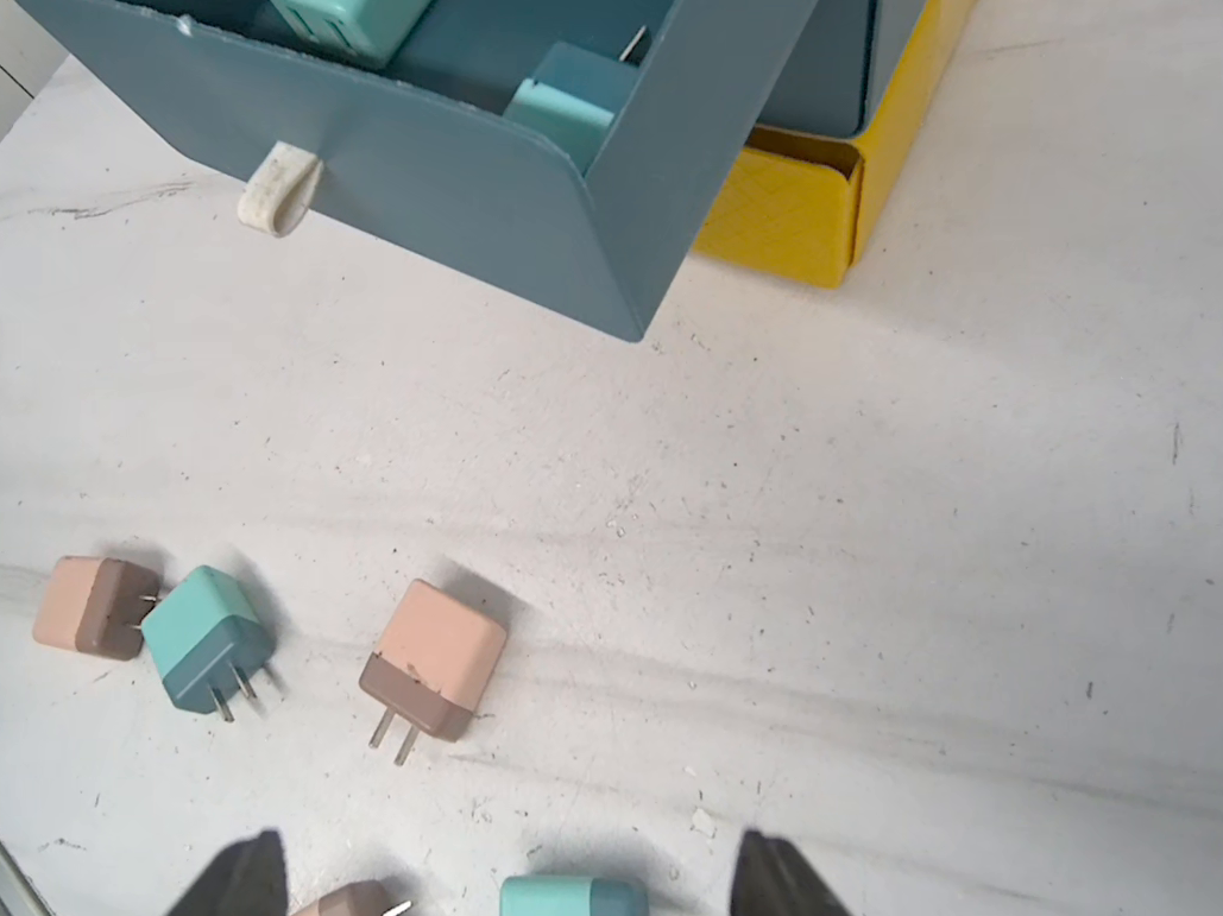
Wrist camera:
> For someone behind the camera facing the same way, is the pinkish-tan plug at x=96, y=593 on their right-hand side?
No.
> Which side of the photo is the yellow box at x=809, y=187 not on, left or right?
Left.
